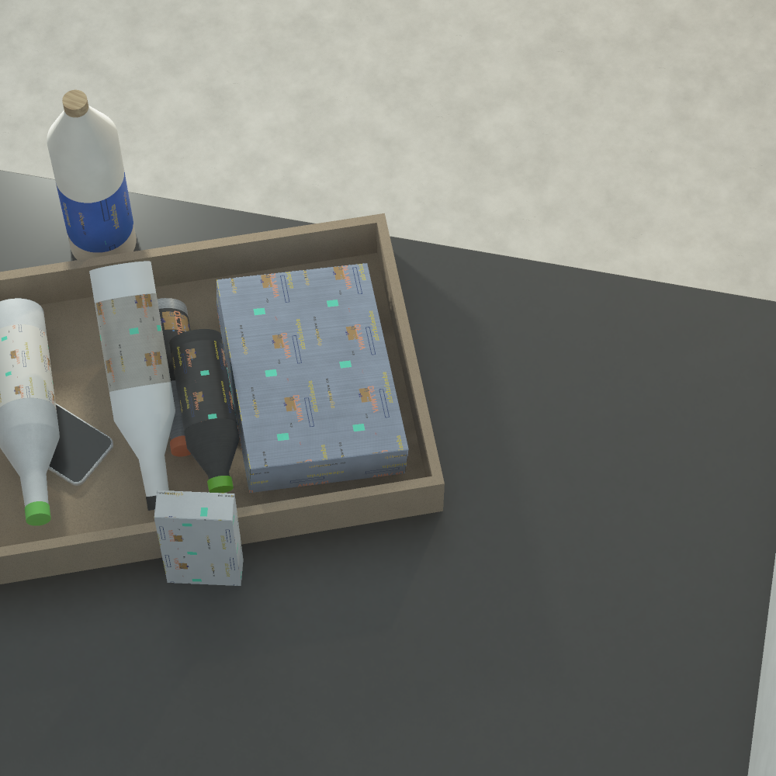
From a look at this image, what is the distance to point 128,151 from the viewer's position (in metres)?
4.054

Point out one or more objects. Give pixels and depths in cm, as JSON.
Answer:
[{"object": "bottle", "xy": [91, 180], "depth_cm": 273.5}]

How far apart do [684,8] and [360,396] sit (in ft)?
5.822

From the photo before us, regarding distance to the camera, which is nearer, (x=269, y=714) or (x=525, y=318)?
(x=269, y=714)

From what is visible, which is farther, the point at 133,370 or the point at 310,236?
the point at 310,236

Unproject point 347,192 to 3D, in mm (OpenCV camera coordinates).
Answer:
(-74, -356, 4011)

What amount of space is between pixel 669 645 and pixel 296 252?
2.319 ft

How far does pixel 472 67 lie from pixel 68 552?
1.787 m

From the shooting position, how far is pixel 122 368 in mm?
2674

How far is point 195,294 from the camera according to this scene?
113.73 inches

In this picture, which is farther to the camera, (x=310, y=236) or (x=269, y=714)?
(x=310, y=236)

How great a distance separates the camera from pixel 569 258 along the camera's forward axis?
3942 mm

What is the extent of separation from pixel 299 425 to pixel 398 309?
215 mm

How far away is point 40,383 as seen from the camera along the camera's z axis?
8.971ft

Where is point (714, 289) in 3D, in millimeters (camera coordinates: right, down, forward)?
(578, -175, 3911)

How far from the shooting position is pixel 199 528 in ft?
8.373

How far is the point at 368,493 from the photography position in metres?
2.666

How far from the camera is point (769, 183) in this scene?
402.3 centimetres
